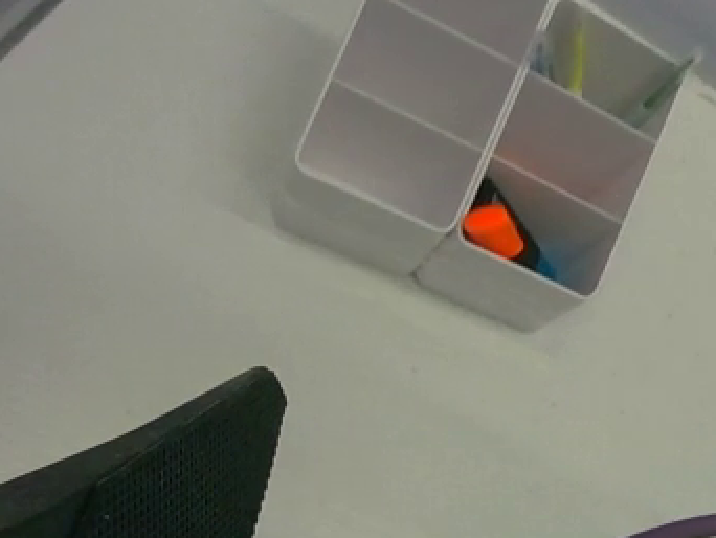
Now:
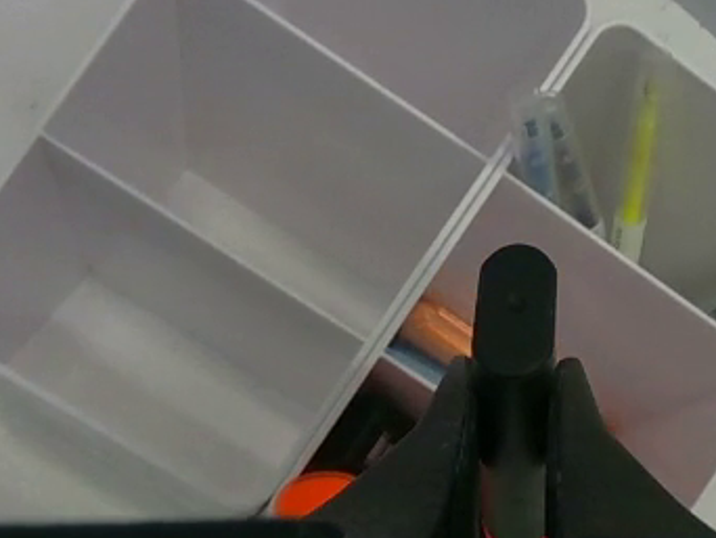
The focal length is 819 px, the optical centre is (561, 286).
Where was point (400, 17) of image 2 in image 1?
[451, 6]
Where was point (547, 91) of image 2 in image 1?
[540, 30]
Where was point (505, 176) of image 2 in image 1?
[529, 72]
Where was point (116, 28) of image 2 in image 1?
[354, 27]
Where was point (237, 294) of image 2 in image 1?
[416, 143]
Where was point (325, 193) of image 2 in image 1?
[421, 100]
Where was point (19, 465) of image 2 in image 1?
[302, 255]
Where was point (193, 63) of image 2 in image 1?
[362, 41]
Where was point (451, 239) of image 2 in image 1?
[512, 101]
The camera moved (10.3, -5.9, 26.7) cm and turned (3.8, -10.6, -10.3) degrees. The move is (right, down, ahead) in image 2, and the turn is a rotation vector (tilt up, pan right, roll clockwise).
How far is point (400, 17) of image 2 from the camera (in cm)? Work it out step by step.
In image 1: (451, 6)
Lens distortion: small
With the camera's turn undone = (451, 6) rotated by (-3.8, 10.6, 10.3) degrees = (649, 65)
Shift in x = 649 - 400 = 249 px
Pixels from centre = 649 - 561 = 88 px
Depth = (focal length * move right - pixels from centre * move ahead) / shift = (819 * 10.3 - 88 * 26.7) / 249 = (8435.7 - 2349.6) / 249 = 6086.1 / 249 = 24.4 cm
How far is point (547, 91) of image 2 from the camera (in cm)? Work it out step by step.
In image 1: (540, 30)
Lens distortion: small
With the camera's turn undone = (540, 30) rotated by (-3.8, 10.6, 10.3) degrees = (732, 98)
Shift in x = 732 - 547 = 185 px
Pixels from centre = 732 - 561 = 171 px
Depth = (focal length * move right - pixels from centre * move ahead) / shift = (819 * 10.3 - 171 * 26.7) / 185 = (8435.7 - 4565.7) / 185 = 3870 / 185 = 20.9 cm
